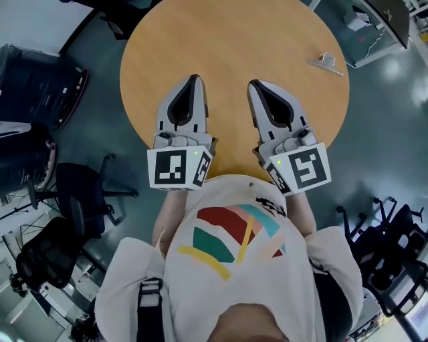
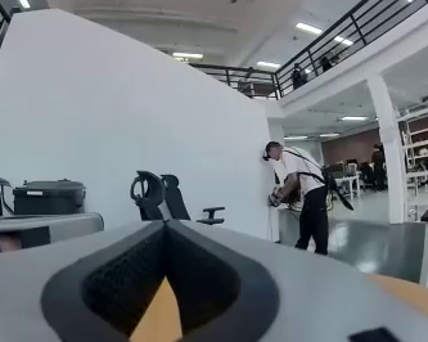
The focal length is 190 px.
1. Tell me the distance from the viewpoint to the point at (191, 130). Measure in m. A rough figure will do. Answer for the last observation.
Looks like 2.4 m.
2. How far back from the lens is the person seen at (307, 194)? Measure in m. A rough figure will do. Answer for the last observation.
Around 2.3 m.
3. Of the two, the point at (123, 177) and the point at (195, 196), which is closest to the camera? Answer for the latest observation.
The point at (123, 177) is the nearer one.
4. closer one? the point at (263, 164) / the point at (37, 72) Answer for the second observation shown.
Closer: the point at (37, 72)
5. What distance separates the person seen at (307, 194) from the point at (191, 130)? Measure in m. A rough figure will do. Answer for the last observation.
My estimate is 1.6 m.
